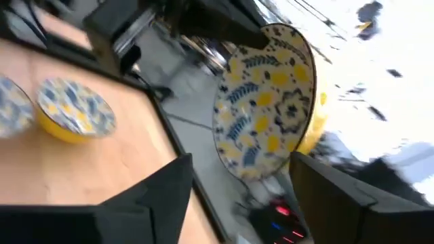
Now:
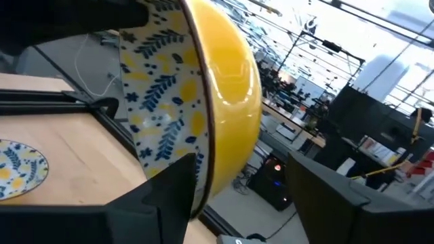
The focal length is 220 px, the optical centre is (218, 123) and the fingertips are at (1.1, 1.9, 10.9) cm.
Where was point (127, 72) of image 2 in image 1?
[228, 72]
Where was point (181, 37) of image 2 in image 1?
[277, 64]
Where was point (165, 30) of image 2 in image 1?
[269, 56]
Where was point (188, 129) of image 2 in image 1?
[253, 126]
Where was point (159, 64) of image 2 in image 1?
[252, 74]
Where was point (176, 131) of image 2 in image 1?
[244, 124]
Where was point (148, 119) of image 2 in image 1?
[228, 108]
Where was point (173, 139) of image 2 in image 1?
[240, 129]
